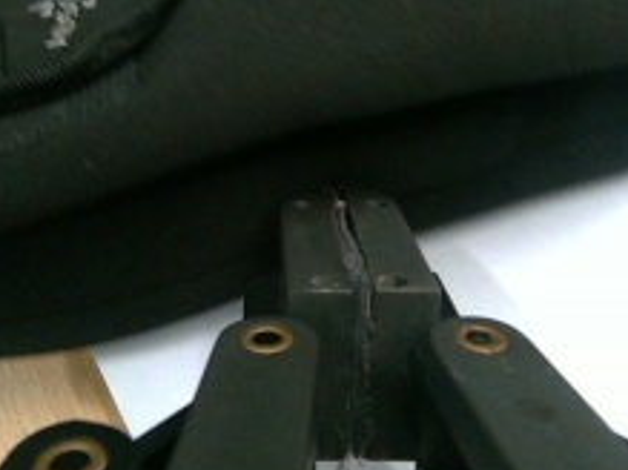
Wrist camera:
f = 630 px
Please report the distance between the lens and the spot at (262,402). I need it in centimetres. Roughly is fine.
About 6 centimetres.
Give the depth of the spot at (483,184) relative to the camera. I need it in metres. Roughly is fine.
About 0.14 metres.
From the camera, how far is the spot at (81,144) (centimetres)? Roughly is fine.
About 11 centimetres.
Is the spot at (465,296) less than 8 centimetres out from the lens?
No.
